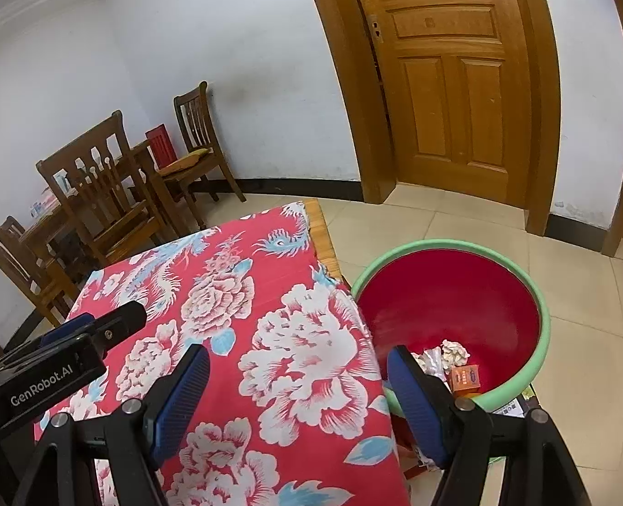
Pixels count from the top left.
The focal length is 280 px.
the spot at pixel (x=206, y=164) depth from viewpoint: 66.3 in
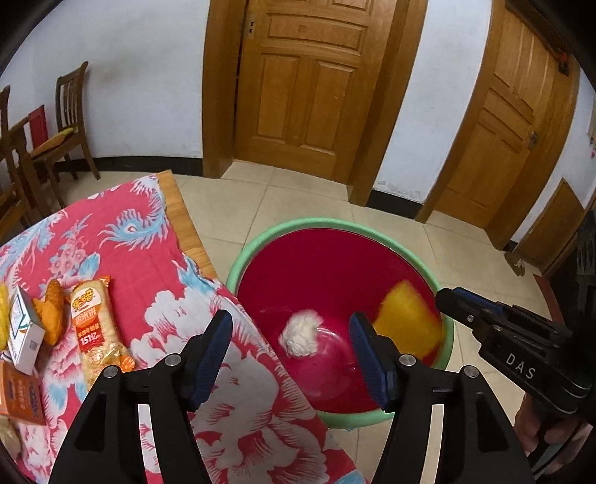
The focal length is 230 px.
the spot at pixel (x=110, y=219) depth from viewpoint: 8.5 in
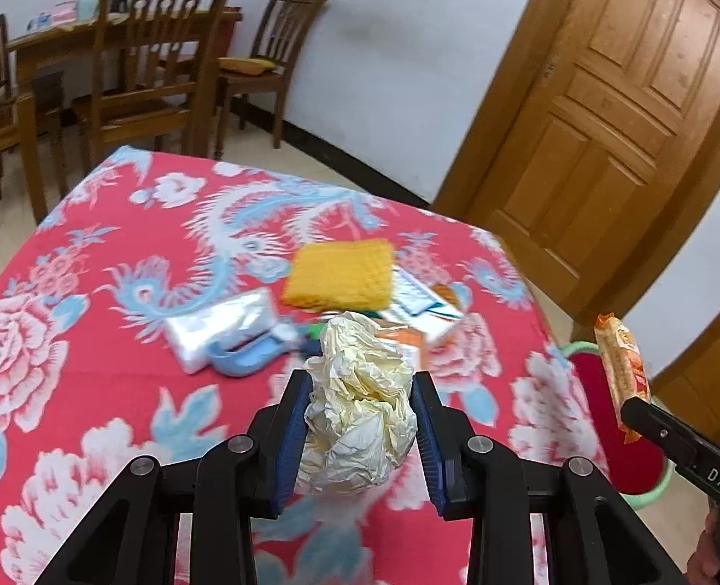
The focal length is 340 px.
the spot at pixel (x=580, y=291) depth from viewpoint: 54.3 in
